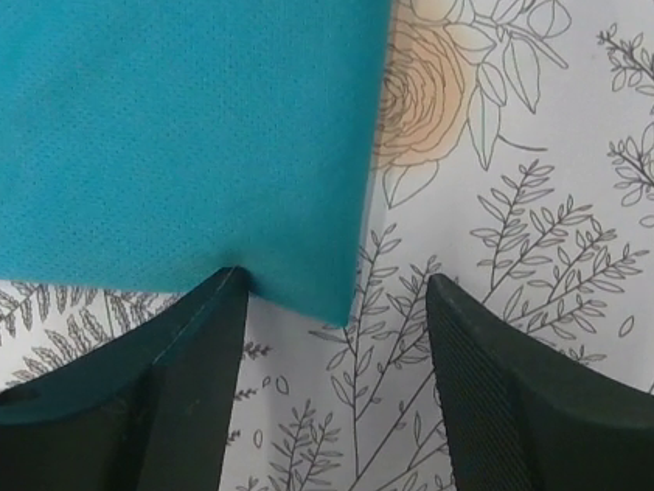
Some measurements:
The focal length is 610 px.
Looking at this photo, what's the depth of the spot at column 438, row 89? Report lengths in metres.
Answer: 0.143 m
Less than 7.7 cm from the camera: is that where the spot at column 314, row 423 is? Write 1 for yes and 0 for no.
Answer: 0
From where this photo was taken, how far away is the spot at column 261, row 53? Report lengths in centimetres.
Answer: 14.2 cm
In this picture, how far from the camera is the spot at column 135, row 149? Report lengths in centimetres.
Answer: 15.0 cm
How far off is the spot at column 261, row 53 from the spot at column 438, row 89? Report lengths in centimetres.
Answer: 4.3 cm
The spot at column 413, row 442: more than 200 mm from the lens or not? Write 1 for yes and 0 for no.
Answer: 0
